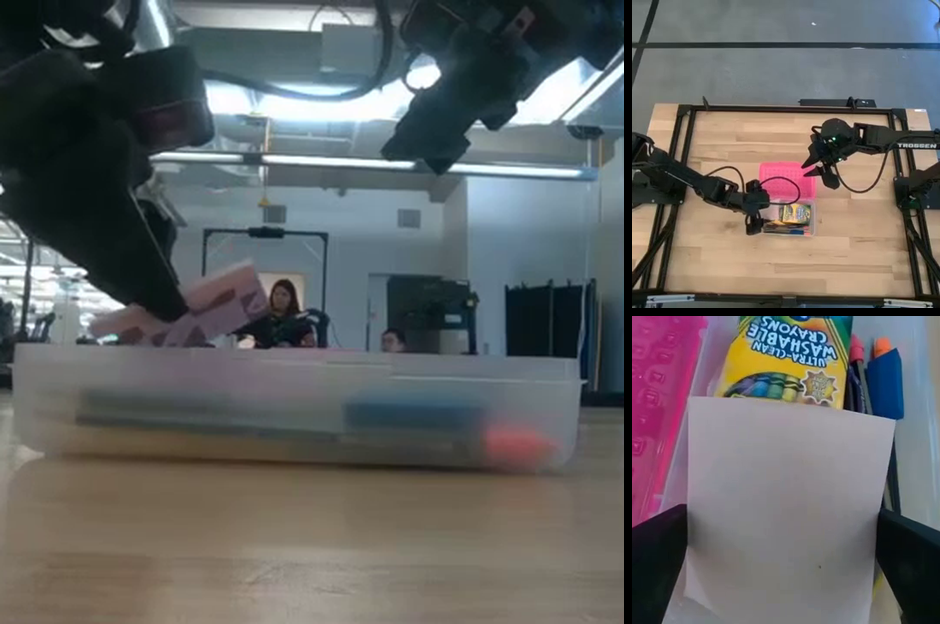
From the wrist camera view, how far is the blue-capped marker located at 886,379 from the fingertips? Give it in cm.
12.7 centimetres
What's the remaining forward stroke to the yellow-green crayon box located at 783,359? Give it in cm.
7.4 centimetres
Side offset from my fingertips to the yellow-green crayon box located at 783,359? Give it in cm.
Right 0.6 centimetres
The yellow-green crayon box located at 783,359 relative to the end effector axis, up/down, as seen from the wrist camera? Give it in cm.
Up 6.2 centimetres
